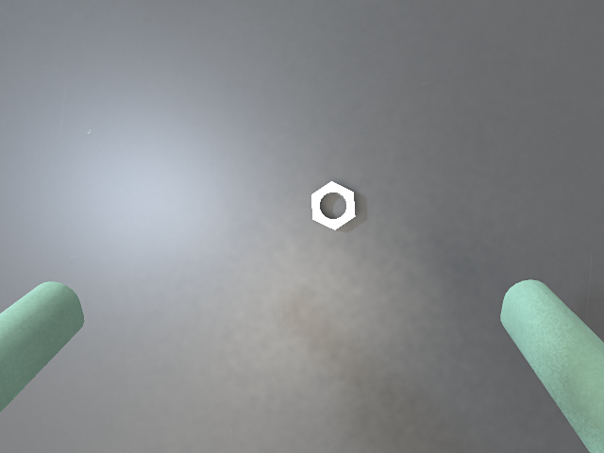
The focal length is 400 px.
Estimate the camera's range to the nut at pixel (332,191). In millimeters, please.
~179 millimeters.

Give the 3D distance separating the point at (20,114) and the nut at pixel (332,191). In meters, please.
~0.160 meters.

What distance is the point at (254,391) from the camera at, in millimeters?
~191 millimeters.

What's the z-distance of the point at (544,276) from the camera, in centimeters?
~18.0 centimeters.

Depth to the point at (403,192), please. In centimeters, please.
~18.7 centimeters.

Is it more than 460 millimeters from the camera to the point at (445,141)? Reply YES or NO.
NO.

